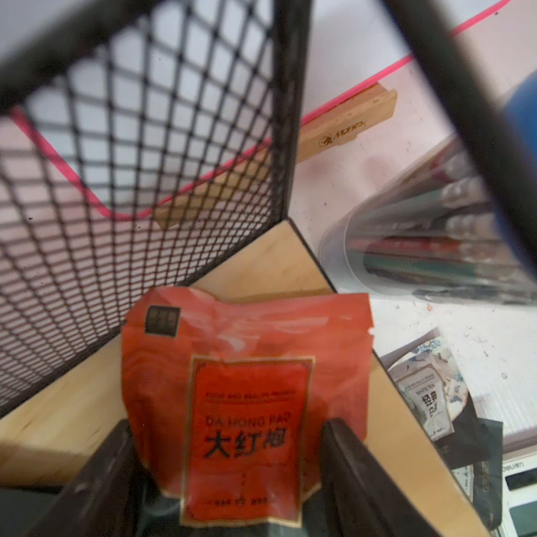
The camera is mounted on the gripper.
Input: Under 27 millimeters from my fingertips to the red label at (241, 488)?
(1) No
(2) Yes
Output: 2
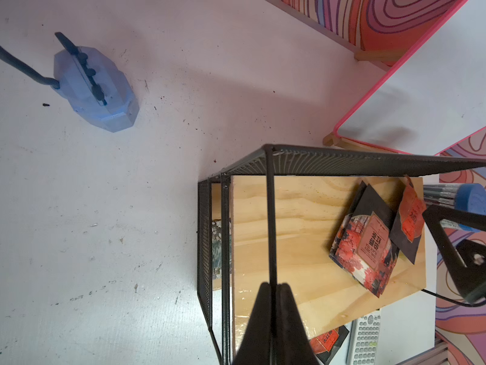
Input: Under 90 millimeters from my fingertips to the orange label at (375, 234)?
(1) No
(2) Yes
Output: 1
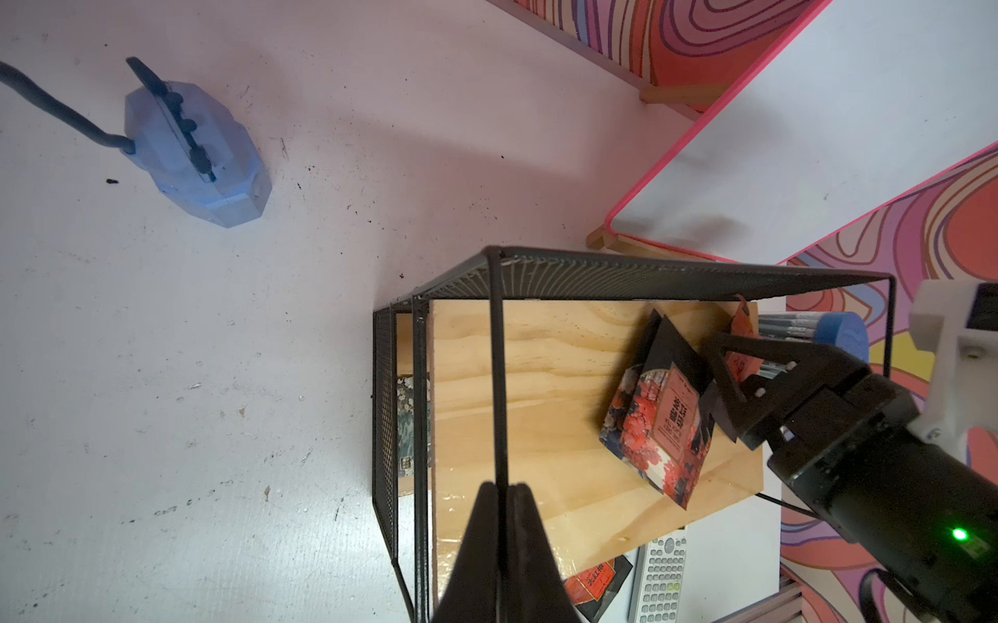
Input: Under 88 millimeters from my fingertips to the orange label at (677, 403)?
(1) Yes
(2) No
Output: 2
